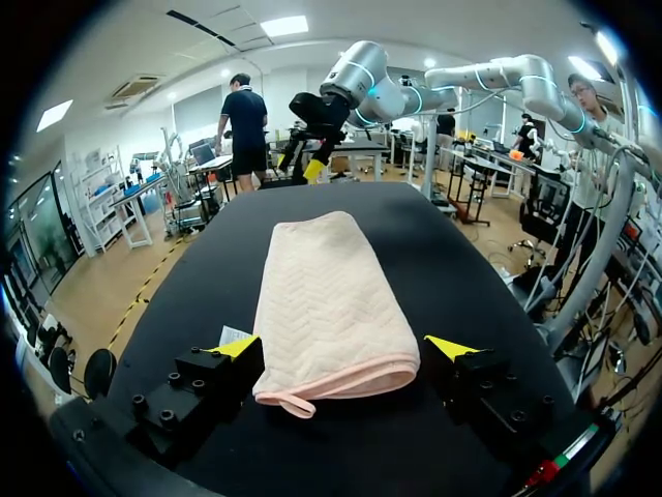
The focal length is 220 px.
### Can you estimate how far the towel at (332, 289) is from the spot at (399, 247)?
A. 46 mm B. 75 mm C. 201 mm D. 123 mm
C

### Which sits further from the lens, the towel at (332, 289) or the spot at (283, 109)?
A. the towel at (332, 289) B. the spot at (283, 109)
B

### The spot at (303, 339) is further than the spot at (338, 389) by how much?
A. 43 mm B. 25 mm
A

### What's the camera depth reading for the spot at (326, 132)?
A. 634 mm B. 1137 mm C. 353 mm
C

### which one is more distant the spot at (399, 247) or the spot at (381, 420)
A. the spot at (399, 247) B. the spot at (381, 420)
A

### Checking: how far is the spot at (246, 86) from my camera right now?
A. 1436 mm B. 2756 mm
A

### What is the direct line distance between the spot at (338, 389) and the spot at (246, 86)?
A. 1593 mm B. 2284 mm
B

